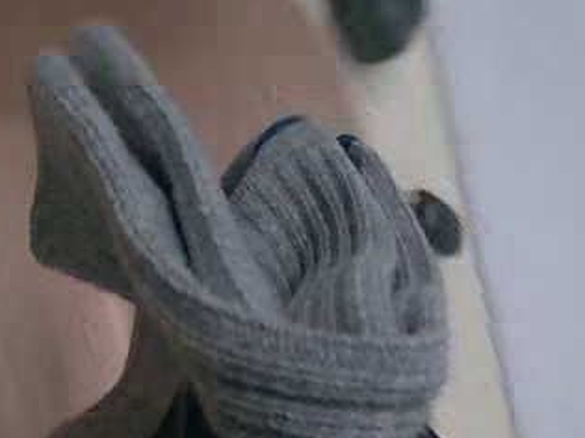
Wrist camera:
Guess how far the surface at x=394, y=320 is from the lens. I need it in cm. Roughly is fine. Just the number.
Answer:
7
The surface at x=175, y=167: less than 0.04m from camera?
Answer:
no
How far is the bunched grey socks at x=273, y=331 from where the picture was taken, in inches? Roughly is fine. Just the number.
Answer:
2
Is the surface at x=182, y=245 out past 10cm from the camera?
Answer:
no
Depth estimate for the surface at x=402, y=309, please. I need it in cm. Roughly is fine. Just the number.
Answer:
7
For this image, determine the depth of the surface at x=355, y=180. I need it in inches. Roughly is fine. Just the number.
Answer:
3
